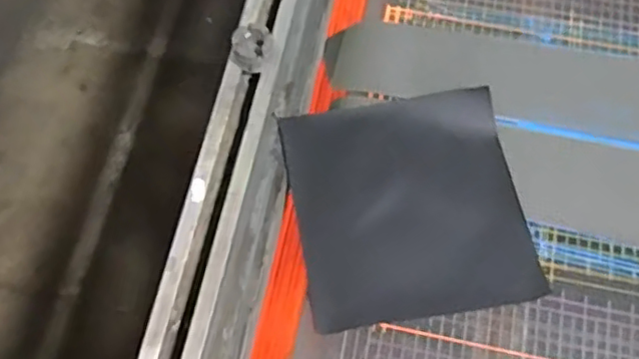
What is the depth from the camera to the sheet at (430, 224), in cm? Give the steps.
Edge pixels: (298, 226), (516, 190)
Real size across the line of sight ≈ 19.5 cm
Size in the image = √((516 − 298)² + (226 − 190)²) = 221 px
Focal length ≈ 620 px
Distance = focal length × real size / size in the image = 620 × 19.5 / 221 = 54.7 cm
